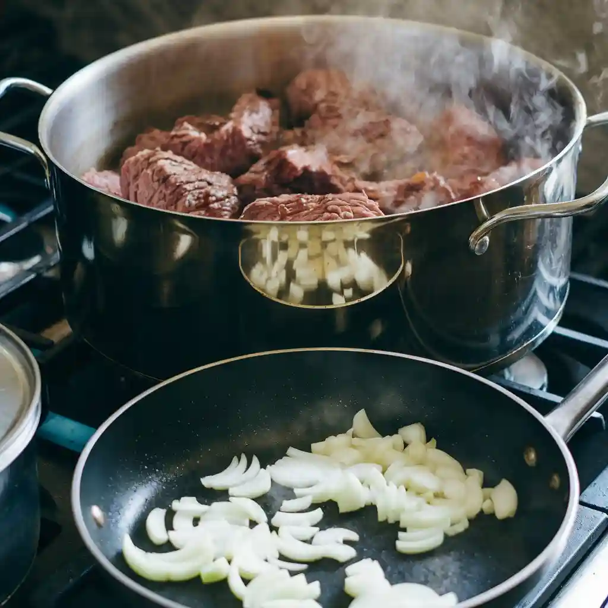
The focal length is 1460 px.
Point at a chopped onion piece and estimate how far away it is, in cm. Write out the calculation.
Pixel: (168, 560)
Opposite edges: (124, 560), (212, 559)
Span in pixels = sqrt((212 - 124)^2 + (560 - 559)^2) = 88 px
True span ≈ 4.1 cm
Distance = focal length * true span / span in pixels = 1460 * 4.1 / 88 = 68.0 cm
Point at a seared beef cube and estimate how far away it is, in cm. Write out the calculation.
Pixel: (311, 207)
Opposite edges: (243, 209), (377, 206)
Span in pixels = sqrt((377 - 243)^2 + (209 - 206)^2) = 134 px
True span ≈ 7.2 cm
Distance = focal length * true span / span in pixels = 1460 * 7.2 / 134 = 78.4 cm
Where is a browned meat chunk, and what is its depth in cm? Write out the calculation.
Pixel: (219, 136)
Opposite edges: (123, 155), (277, 126)
Span in pixels = sqrt((277 - 123)^2 + (155 - 126)^2) = 157 px
True span ≈ 9.9 cm
Distance = focal length * true span / span in pixels = 1460 * 9.9 / 157 = 92.1 cm
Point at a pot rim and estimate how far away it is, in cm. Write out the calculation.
Pixel: (285, 23)
Opposite edges: (51, 95), (583, 100)
Span in pixels = sqrt((583 - 51)^2 + (100 - 95)^2) = 532 px
True span ≈ 33.5 cm
Distance = focal length * true span / span in pixels = 1460 * 33.5 / 532 = 91.9 cm
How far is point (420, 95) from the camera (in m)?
0.967
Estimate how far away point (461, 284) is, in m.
0.757
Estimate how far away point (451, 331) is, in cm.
77.1
